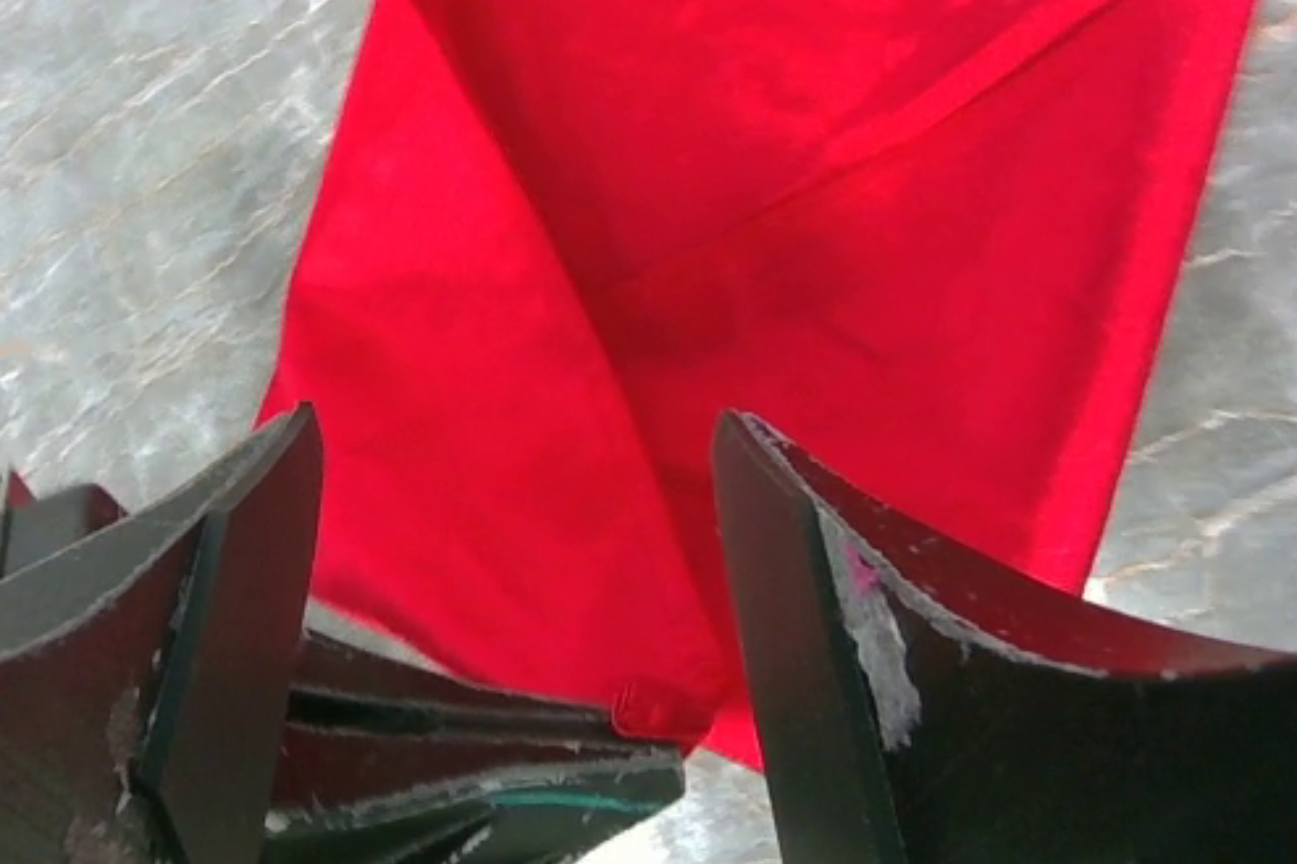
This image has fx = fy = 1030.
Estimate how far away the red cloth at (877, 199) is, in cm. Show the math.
Real size ≈ 22.8 cm
Opposite edges: (363, 50), (1172, 285)
Size in the image = √((1172 - 363)² + (285 - 50)²) = 842 px
Distance from the camera = focal length × real size / size in the image = 1030 × 22.8 / 842 = 27.9 cm
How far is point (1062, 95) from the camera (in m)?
0.251
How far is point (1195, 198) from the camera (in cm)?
24.1
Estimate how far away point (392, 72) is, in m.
0.311
